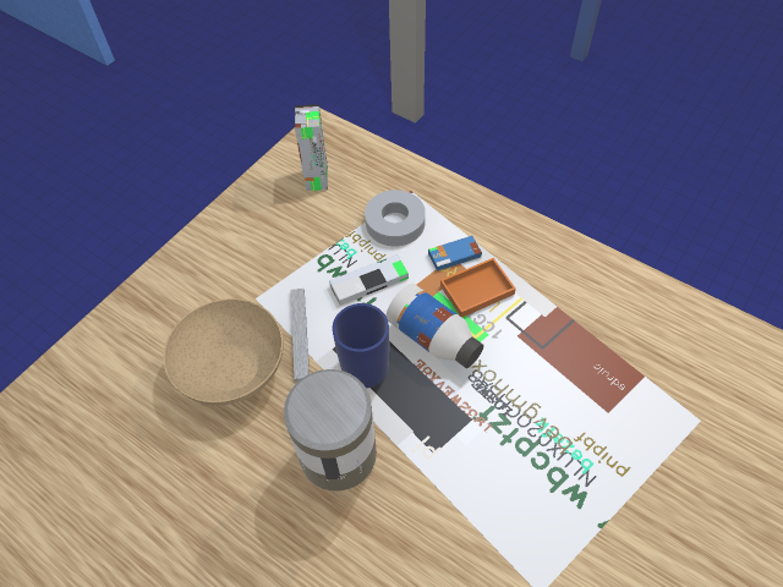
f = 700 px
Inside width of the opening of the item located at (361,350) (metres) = 0.048 m
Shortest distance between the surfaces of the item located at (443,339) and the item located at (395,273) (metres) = 0.031 m
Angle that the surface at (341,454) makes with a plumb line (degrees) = 0°
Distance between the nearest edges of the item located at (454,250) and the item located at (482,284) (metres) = 0.014 m
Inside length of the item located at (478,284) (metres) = 0.064 m
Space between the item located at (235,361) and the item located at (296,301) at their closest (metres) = 0.021 m
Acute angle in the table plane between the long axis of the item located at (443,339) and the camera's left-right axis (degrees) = 42°
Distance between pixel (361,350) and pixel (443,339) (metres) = 0.093 m
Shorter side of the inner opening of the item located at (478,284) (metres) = 0.043 m
